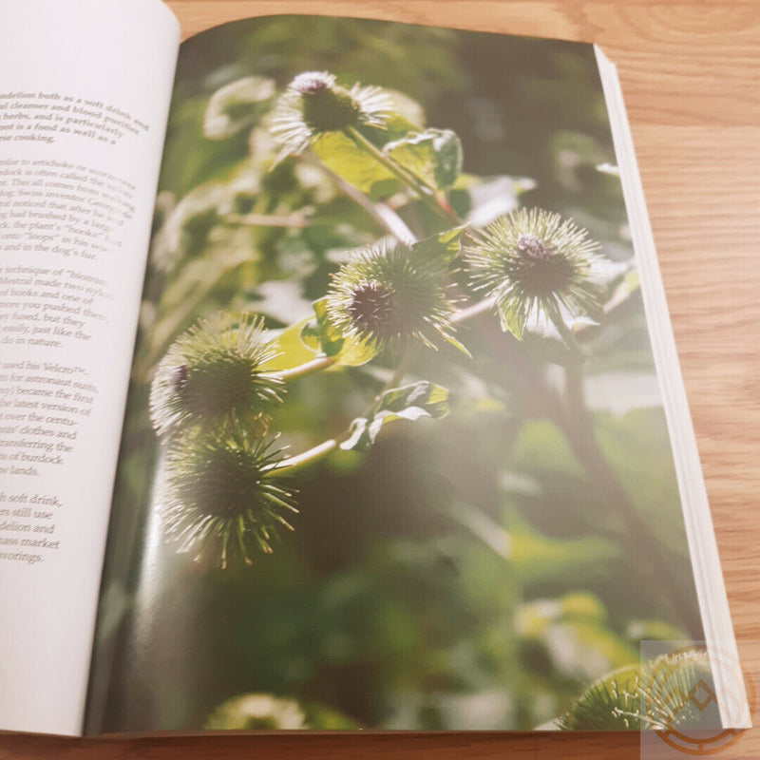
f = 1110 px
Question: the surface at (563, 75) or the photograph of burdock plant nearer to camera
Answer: The photograph of burdock plant

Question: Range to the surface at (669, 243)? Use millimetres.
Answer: ~409 mm

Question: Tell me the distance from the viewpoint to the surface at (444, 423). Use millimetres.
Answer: ~358 mm

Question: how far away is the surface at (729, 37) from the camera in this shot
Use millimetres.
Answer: ~460 mm

